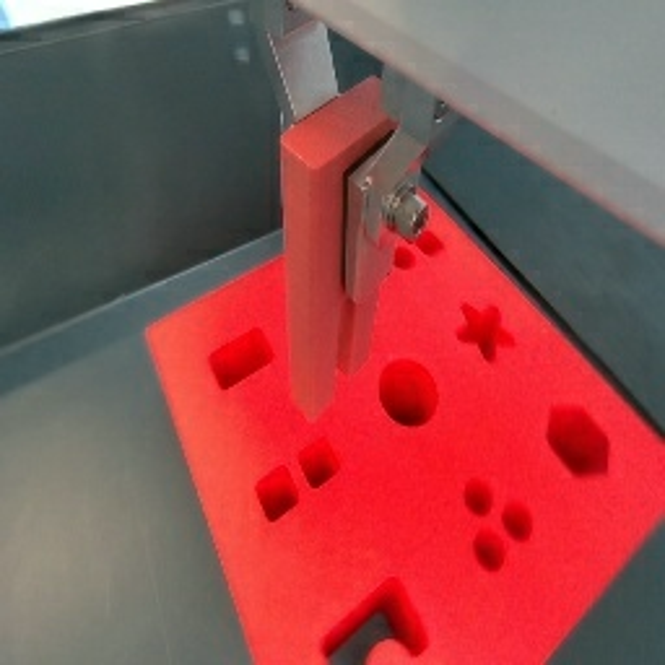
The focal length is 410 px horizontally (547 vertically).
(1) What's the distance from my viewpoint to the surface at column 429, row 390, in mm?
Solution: 249 millimeters from the camera.
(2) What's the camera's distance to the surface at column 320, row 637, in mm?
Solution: Depth: 175 millimeters.
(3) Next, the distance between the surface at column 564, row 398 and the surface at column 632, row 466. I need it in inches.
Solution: It comes to 1.6 inches.
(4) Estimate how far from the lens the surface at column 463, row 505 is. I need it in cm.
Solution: Roughly 20.6 centimeters from the viewpoint.
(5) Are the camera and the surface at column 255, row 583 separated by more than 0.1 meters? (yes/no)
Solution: Yes
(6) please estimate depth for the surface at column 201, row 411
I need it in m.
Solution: Somewhere near 0.229 meters.
